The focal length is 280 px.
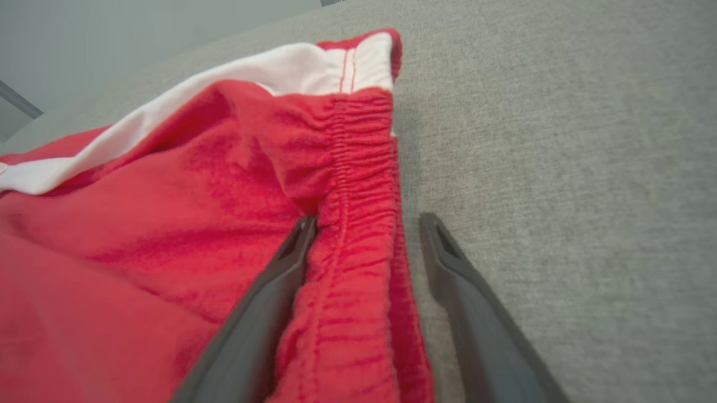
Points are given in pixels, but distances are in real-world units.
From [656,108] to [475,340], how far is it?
0.342 feet

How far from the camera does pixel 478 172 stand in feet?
0.32

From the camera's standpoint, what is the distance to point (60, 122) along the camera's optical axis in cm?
29.5

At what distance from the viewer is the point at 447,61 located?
136 mm

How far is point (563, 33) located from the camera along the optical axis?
0.410ft

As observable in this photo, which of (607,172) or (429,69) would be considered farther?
(429,69)

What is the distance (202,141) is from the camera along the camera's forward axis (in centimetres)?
12.1

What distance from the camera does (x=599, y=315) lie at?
0.07 m

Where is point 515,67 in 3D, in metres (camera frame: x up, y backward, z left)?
(0.059, -0.121, -0.070)

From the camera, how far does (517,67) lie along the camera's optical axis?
0.12 metres

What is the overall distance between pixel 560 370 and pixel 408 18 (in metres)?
0.19

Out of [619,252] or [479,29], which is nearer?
[619,252]

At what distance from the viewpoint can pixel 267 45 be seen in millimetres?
224

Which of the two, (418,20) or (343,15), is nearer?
(418,20)

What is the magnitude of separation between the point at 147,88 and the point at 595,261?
1.136 feet

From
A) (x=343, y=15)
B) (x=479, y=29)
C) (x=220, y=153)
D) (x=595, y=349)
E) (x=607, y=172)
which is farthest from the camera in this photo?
(x=343, y=15)

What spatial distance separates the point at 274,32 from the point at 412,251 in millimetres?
238

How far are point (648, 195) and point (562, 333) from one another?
0.05 m

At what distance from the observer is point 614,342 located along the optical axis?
65mm

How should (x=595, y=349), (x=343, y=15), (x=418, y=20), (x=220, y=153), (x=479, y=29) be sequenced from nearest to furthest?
(x=595, y=349), (x=220, y=153), (x=479, y=29), (x=418, y=20), (x=343, y=15)

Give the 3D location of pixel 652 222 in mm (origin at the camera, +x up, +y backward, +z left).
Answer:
(-6, -75, -83)

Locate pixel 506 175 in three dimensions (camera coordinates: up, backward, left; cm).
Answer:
(0.9, -9.4, -5.1)

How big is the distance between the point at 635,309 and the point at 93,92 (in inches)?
19.42
